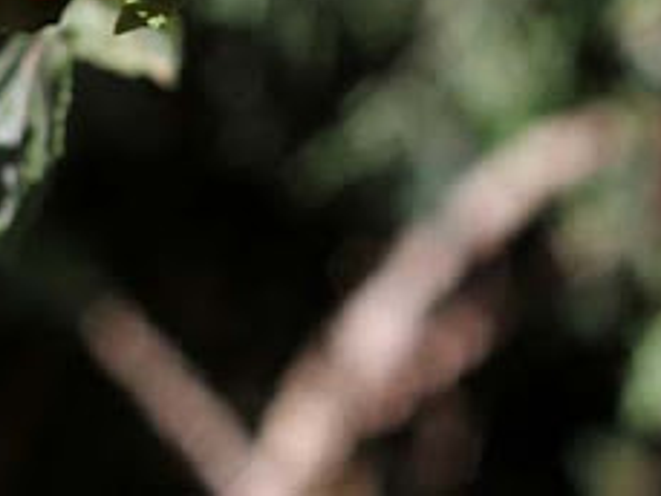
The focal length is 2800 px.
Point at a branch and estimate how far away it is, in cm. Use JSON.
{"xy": [165, 390], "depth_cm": 32.7}
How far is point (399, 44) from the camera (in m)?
0.329
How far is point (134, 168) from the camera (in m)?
0.340
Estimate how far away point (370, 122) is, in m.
0.324
